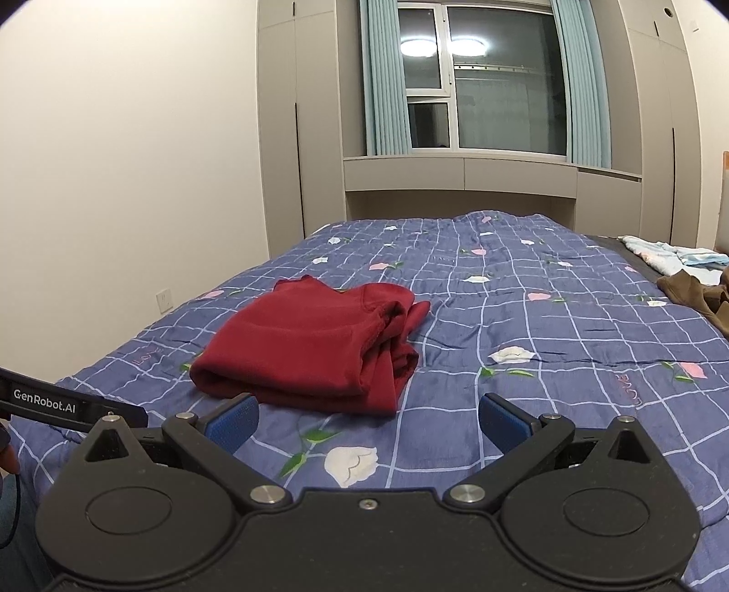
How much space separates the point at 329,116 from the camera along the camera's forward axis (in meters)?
1.778

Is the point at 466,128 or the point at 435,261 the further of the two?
the point at 466,128

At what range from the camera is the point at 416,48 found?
2020mm

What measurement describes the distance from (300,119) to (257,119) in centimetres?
30.4

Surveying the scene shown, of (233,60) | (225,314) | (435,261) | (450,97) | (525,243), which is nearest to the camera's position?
(225,314)

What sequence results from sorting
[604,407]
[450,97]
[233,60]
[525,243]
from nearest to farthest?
1. [604,407]
2. [525,243]
3. [233,60]
4. [450,97]

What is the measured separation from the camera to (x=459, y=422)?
273mm

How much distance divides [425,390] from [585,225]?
6.271 ft

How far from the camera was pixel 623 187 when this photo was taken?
1.503m

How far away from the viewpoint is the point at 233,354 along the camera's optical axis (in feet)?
1.011

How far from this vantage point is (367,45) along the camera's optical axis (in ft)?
6.218

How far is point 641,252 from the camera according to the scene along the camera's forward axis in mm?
901

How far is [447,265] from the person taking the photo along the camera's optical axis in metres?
0.758

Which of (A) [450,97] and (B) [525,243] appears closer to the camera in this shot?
(B) [525,243]

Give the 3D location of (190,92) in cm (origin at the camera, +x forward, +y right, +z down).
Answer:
(125.5, -88.7, -110.2)

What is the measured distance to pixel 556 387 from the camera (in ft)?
0.967

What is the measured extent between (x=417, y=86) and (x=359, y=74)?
453mm

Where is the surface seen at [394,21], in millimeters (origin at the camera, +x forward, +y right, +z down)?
(1795, 190, -2136)

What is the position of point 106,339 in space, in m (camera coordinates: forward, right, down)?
(1.014, -0.998, 0.098)

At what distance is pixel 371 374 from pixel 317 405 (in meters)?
0.055

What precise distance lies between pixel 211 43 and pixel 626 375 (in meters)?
2.174

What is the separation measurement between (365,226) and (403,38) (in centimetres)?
193.7
